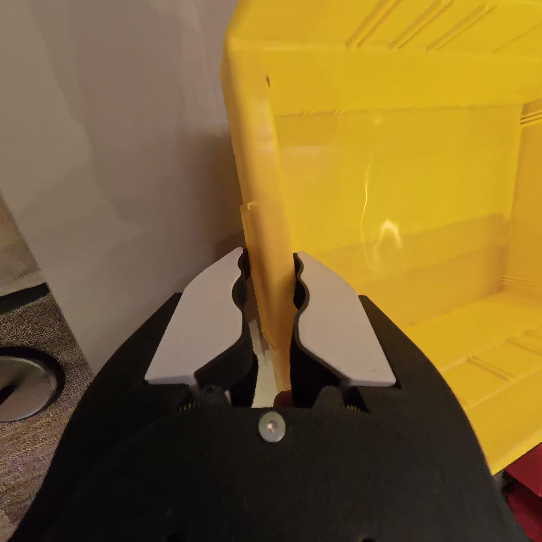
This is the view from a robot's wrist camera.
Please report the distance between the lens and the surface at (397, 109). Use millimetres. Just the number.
168
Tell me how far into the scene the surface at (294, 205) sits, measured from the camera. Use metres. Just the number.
0.158
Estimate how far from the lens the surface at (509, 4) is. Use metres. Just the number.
0.100
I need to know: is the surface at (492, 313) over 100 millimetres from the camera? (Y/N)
Y.
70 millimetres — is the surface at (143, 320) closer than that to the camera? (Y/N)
N.
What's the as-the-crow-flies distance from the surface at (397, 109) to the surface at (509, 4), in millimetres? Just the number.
69
